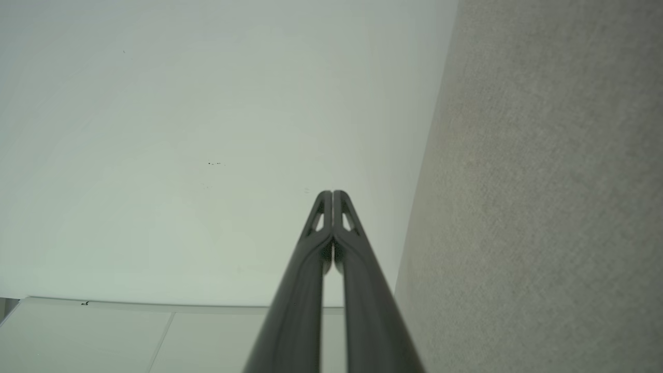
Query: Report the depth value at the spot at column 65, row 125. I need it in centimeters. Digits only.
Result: 52.8
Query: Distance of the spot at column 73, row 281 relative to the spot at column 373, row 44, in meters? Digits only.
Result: 1.108
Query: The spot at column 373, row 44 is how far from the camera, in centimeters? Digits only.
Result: 45.3
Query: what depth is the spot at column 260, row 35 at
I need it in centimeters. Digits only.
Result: 44.8
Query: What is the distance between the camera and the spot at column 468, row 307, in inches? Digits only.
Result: 9.8
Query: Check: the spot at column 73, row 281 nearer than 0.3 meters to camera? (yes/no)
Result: no
